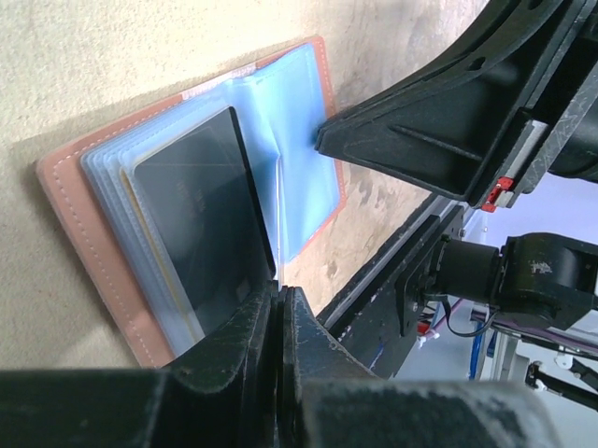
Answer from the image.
What's farther from the viewpoint: the point at (364, 325) or the point at (3, 77)? Answer: point at (364, 325)
depth of the point at (74, 132)
Report lengths in mm. No need to be exact. Just the number. Answer: 120
Which has more distance from the camera: the point at (53, 330) or the point at (259, 157)? Answer: point at (259, 157)
How far into the scene is the point at (36, 296), counting from the camera? Report lengths in mm. No need to be exact. Just the number. Answer: 120
